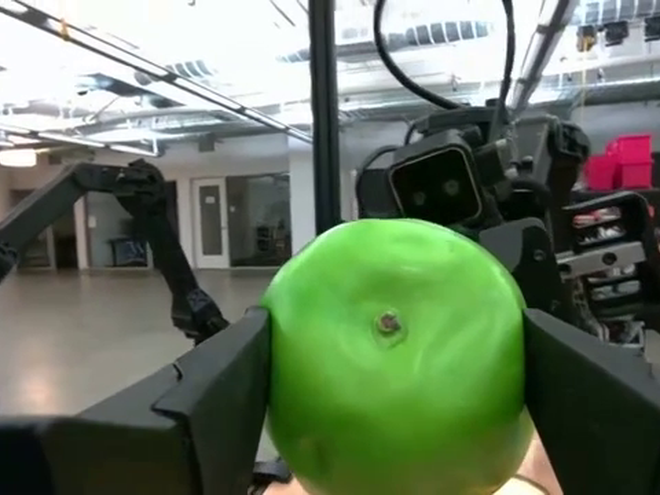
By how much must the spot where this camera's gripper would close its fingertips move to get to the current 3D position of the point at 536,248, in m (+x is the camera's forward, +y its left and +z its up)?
(0.091, -0.079, 0.019)

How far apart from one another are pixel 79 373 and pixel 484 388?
374.0 centimetres

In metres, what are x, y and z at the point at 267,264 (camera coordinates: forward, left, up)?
(5.484, 0.756, -0.209)

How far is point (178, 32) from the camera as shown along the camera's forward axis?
11.365ft

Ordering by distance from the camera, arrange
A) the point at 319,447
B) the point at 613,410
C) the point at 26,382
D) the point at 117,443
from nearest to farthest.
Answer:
the point at 117,443
the point at 613,410
the point at 319,447
the point at 26,382

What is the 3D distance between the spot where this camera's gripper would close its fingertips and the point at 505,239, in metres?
0.12

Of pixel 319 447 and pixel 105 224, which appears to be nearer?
pixel 319 447

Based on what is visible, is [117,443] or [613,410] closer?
[117,443]

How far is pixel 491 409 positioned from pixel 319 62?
26.20 inches

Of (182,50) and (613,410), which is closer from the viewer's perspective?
(613,410)

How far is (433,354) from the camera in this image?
90mm

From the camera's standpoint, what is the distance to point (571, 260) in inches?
8.22

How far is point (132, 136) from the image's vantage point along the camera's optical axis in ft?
17.43

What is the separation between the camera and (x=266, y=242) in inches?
216.19

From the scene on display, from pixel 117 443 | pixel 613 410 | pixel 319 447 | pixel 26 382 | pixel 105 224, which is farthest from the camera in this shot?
pixel 105 224

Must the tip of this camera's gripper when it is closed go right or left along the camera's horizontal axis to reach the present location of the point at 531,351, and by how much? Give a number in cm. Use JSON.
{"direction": "right", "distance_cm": 2.7}

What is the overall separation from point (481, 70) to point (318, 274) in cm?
458.5

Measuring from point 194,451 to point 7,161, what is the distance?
6.12 meters

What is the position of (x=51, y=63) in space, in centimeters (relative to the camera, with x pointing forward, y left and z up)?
(362.7, 221.4, 146.1)

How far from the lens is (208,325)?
807 mm

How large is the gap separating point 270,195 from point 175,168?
1.25 meters

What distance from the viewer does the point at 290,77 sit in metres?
4.43

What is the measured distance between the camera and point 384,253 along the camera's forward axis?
9.9cm

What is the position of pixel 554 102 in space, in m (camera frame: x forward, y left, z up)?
(4.607, -2.378, 1.535)

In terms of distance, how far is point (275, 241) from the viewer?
17.958 ft

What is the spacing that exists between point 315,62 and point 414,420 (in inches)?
26.41

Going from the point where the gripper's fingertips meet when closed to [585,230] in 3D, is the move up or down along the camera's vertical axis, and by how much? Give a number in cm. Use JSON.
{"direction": "up", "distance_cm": 2.8}
